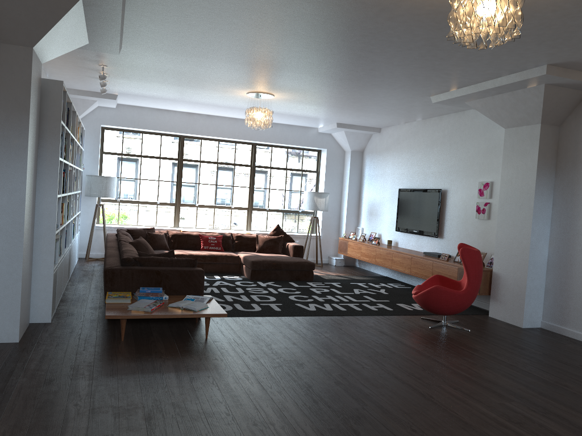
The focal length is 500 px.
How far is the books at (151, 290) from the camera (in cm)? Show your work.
Endpoints: (139, 290), (162, 290)
Actual size ≈ 24.6 cm
Size in pixels = 162 - 139 = 23 px
Depth = focal length × actual size / size in pixels = 500 × 24.6 / 23 = 534.8 cm
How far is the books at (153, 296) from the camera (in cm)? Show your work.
Endpoints: (134, 296), (168, 296)
Actual size ≈ 35.5 cm
Size in pixels = 168 - 134 = 34 px
Depth = focal length × actual size / size in pixels = 500 × 35.5 / 34 = 522.1 cm
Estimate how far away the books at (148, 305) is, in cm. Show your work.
Endpoints: (128, 308), (163, 302)
Actual size ≈ 35.2 cm
Size in pixels = √((163 - 128)² + (308 - 302)²) = 36 px
Depth = focal length × actual size / size in pixels = 500 × 35.2 / 36 = 488.9 cm
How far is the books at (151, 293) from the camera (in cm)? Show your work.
Endpoints: (134, 293), (164, 293)
Actual size ≈ 30.9 cm
Size in pixels = 164 - 134 = 30 px
Depth = focal length × actual size / size in pixels = 500 × 30.9 / 30 = 515.0 cm
